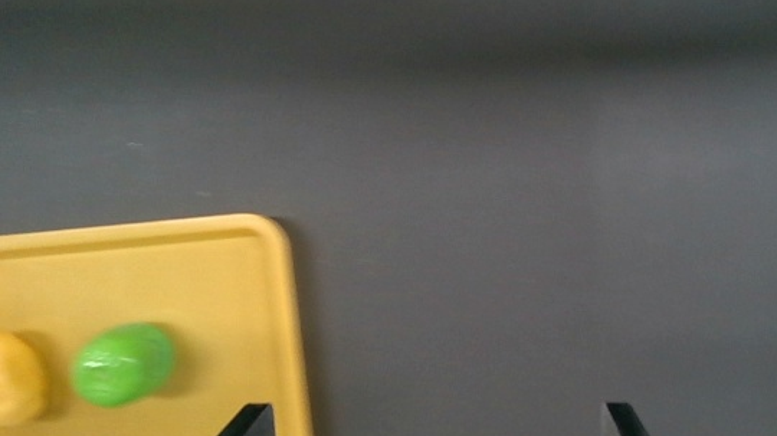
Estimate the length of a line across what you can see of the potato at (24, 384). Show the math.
True size ~ 7.9 cm
Edges: (24, 338), (24, 423)
Size in the image = 423 - 338 = 85 px
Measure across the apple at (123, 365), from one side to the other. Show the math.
True size ~ 7.1 cm
Edges: (111, 328), (135, 401)
Size in the image = sqrt((135 - 111)**2 + (401 - 328)**2) = 77 px
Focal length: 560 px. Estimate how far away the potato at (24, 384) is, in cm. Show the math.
Depth = focal length * true size / size in the image = 560 * 7.9 / 85 = 52.0 cm
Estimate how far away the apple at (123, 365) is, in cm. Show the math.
Depth = focal length * true size / size in the image = 560 * 7.1 / 77 = 51.6 cm
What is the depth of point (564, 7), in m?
0.552
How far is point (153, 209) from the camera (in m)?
0.546
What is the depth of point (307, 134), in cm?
54.9
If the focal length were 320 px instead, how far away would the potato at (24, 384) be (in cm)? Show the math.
Depth = focal length * true size / size in the image = 320 * 7.9 / 85 = 29.7 cm
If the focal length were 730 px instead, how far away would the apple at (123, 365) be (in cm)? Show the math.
Depth = focal length * true size / size in the image = 730 * 7.1 / 77 = 67.3 cm
